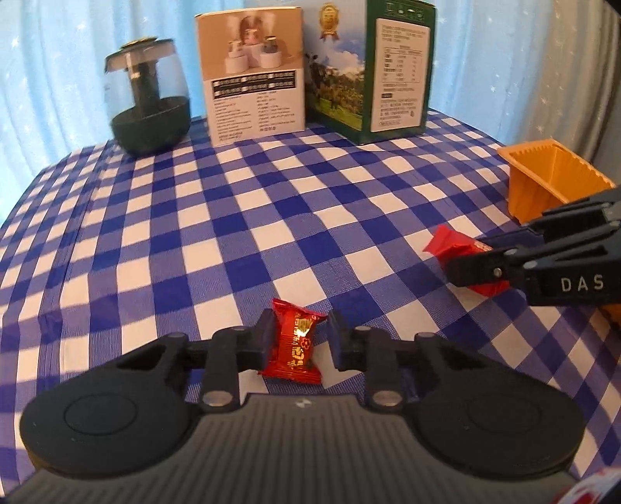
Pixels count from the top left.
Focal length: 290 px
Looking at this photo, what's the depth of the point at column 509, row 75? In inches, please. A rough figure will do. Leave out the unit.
23
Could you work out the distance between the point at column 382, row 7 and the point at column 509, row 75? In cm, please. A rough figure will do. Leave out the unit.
67
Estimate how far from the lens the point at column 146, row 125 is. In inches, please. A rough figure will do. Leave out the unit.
13
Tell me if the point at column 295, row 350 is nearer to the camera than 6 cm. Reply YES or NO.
NO.
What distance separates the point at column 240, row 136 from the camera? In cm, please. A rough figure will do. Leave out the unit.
36
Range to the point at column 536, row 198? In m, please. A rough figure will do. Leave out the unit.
0.20
